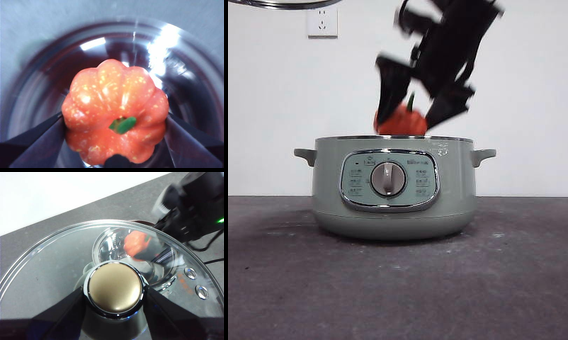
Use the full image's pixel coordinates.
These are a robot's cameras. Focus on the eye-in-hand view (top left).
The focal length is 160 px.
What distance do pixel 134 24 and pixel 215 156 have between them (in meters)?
0.172

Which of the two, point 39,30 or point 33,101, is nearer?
point 33,101

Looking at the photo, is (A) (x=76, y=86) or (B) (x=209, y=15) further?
(B) (x=209, y=15)

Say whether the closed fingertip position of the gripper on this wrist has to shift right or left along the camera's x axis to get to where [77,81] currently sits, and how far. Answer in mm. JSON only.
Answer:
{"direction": "left", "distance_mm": 25}

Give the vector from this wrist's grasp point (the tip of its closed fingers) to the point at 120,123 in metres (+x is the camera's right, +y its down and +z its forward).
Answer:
(0.004, -0.002, -0.039)

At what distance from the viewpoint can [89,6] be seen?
413 millimetres

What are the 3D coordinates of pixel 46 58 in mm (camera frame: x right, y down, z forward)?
(-88, -32, 207)

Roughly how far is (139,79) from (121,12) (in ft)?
1.101

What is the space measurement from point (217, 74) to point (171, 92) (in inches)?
2.70

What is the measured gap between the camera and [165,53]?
20.5cm

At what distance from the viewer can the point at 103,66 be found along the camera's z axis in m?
0.116

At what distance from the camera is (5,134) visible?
0.165 m

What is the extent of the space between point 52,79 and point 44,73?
0.047ft

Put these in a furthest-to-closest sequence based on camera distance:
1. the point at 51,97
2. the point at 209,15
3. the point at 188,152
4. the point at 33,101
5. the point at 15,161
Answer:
the point at 209,15, the point at 51,97, the point at 33,101, the point at 188,152, the point at 15,161

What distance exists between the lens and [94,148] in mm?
108

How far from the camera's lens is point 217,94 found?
166 mm

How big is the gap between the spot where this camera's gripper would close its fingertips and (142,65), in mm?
109

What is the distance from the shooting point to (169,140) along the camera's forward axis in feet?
0.404

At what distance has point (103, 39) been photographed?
0.682ft

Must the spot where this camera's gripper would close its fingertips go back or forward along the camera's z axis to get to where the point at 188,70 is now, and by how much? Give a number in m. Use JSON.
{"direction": "forward", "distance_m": 0.061}

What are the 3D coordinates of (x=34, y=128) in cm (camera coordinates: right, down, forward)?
(-4.8, 2.7, 9.5)

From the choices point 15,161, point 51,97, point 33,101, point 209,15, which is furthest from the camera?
point 209,15

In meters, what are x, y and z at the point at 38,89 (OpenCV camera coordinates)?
(-0.098, 0.008, 0.204)

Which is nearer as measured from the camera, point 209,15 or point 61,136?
point 61,136

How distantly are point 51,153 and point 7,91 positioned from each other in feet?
0.399

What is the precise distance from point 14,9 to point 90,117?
0.482m

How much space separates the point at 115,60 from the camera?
120mm
